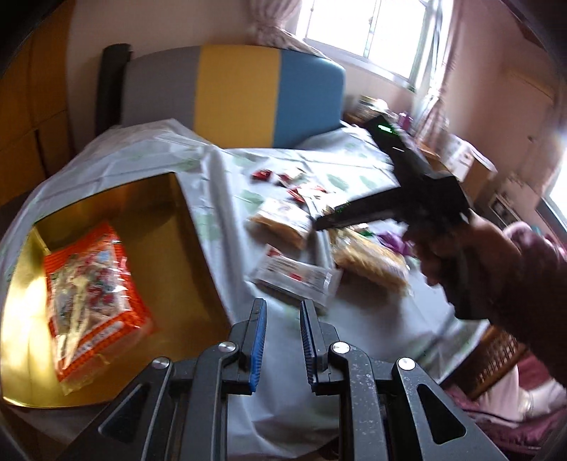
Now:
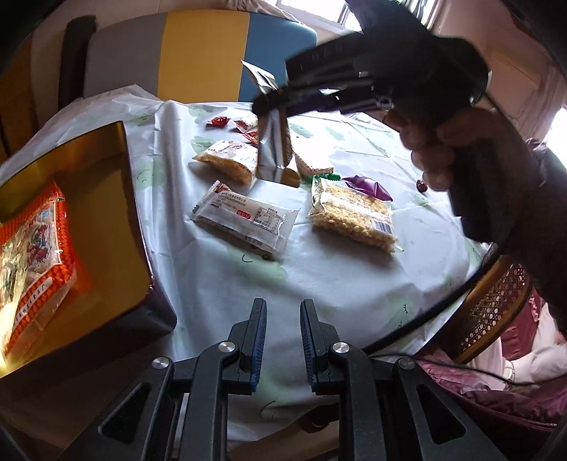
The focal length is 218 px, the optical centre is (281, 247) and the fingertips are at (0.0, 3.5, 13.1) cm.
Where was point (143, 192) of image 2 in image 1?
[204, 248]
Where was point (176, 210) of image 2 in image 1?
[235, 269]
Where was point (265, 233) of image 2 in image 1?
[315, 293]
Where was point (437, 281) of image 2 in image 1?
[453, 326]
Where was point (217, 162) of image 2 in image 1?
[271, 225]
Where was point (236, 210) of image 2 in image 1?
[290, 274]
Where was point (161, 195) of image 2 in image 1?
[219, 251]
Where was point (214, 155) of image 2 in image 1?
[268, 218]
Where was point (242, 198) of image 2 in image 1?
[295, 263]
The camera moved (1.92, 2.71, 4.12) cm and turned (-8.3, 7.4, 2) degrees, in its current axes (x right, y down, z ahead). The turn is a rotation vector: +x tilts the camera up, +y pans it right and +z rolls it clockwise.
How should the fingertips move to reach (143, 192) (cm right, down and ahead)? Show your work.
Match in image 1: (204, 248)
Lens distortion: too large to triangulate
Estimated depth ≈ 19.2 cm
Right of the camera ≈ -14.6 cm
Down from the camera ≈ -5.8 cm
Offset = (right, down, depth) - fingertips = (-14.6, -5.8, 19.2) - (0.0, 3.5, 13.1) = (-14.6, -9.3, 6.1) cm
Between the fingers? no
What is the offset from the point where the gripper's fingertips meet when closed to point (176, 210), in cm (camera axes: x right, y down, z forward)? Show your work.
Match in image 1: (235, 269)
Lens distortion: too large to triangulate
Estimated depth ≈ 18.7 cm
Right of the camera ≈ -9.9 cm
Down from the camera ≈ -3.5 cm
Offset = (right, down, depth) - fingertips = (-9.9, -3.5, 18.7) - (0.0, 3.5, 13.1) = (-9.9, -7.0, 5.6) cm
Between the fingers? no
